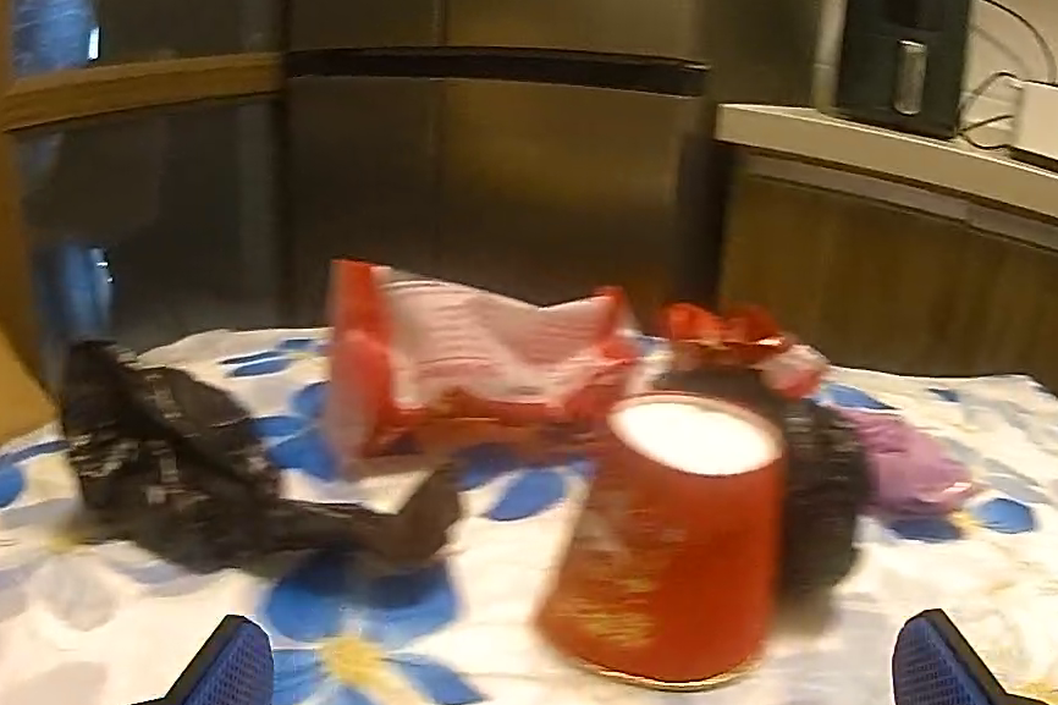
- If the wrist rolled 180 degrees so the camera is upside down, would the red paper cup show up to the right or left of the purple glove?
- right
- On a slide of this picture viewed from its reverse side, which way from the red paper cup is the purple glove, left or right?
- left
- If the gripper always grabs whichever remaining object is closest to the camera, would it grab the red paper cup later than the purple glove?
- no
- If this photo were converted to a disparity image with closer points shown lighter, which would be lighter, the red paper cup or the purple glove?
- the red paper cup
